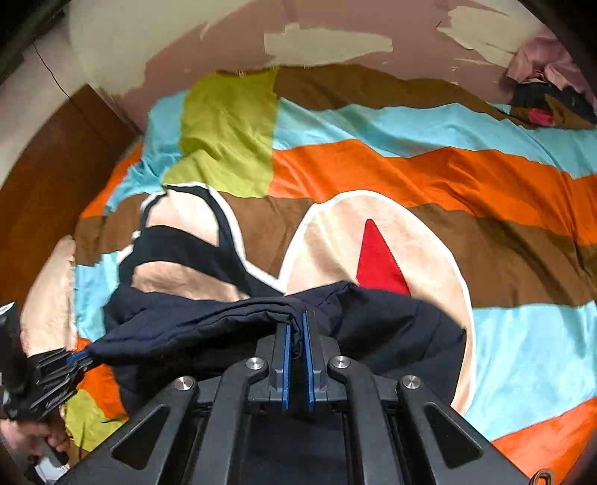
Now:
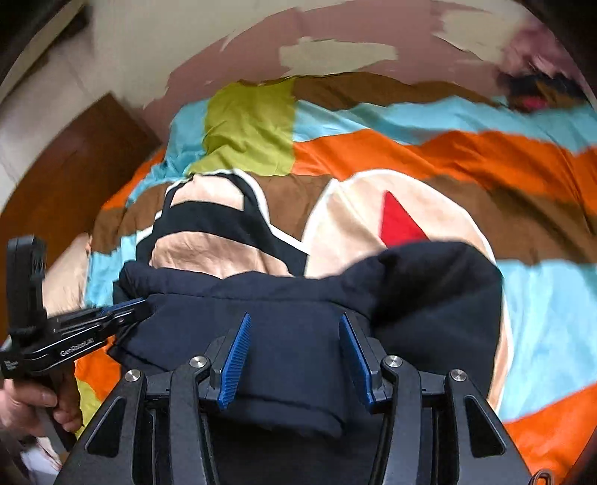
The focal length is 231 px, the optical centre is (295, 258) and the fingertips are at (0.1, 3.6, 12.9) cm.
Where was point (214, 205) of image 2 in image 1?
[188, 235]
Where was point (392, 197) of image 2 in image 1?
[374, 226]
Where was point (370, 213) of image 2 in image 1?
[349, 246]
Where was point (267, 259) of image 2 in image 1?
[243, 297]
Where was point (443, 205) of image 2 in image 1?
[426, 241]
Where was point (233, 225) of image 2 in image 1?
[208, 260]
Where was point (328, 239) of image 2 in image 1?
[304, 277]
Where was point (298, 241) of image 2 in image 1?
[274, 278]
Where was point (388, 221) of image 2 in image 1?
[367, 257]
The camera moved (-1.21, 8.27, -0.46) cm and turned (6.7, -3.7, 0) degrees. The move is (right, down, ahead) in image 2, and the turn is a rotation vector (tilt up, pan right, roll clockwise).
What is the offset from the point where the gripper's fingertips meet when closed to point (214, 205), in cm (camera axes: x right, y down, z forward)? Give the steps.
In image 1: (188, 235)
Lens distortion: small
Corrected for the turn = (188, 235) rotated by (-6.7, 3.7, 0) degrees = (206, 262)
Shift in y = 262 - 205 = 57 px
Pixels from centre = 262 - 258 = 4 px
Depth = (focal length * move down - pixels from centre * move ahead) / shift = (231 * 8.27 - 4 * (-0.46)) / 57 = (1910.37 - (-1.84)) / 57 = 1912.21 / 57 = 33.5 cm
Right of the camera ~ -12.5 cm
Down from the camera ~ -8.3 cm
Offset = (right, down, depth) - fingertips = (-12.5, -8.3, 33.5) - (0.1, 3.6, 12.9) = (-12.6, -11.9, 20.6) cm
Would the fingertips close on that exact spot? no
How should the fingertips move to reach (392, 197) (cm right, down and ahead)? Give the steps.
In image 1: (374, 226)
Lens distortion: too large to triangulate
Estimated depth ~ 31.4 cm
Right of the camera ~ 14.5 cm
Down from the camera ~ -9.2 cm
Offset = (right, down, depth) - fingertips = (14.5, -9.2, 31.4) - (0.1, 3.6, 12.9) = (14.4, -12.8, 18.5) cm
Would the fingertips close on that exact spot? no
